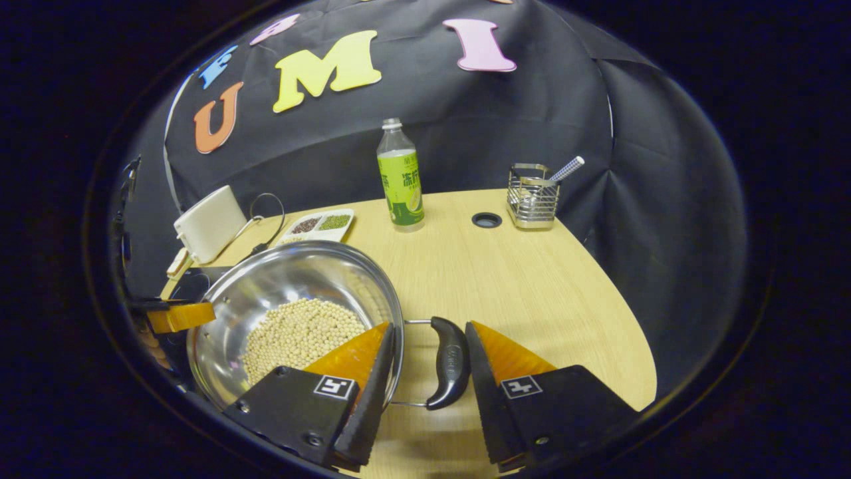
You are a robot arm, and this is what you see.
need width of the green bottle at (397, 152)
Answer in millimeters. 58mm
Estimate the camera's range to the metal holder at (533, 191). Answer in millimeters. 303mm
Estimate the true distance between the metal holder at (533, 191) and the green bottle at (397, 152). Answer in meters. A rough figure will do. 0.22m
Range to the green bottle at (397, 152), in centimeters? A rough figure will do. 29cm
